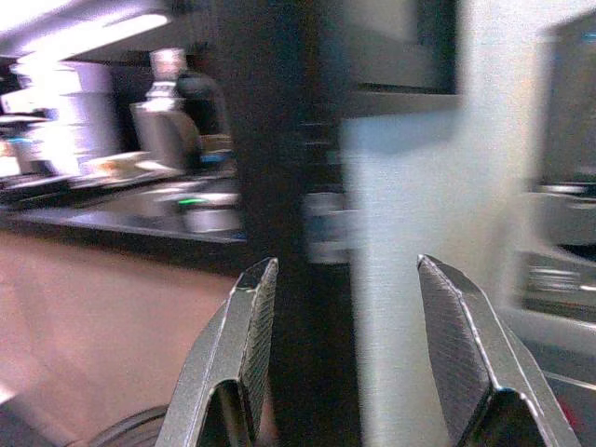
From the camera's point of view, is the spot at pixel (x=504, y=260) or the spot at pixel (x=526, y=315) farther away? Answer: spot at pixel (x=504, y=260)
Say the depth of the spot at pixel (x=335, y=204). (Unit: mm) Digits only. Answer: 353
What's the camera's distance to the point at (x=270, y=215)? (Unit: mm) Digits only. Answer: 376
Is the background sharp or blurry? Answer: Blurry
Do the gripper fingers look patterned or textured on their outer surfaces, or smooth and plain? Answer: Textured, with a fine grain
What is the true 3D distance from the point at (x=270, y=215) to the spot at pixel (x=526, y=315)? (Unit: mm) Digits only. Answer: 266
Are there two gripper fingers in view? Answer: Yes, two
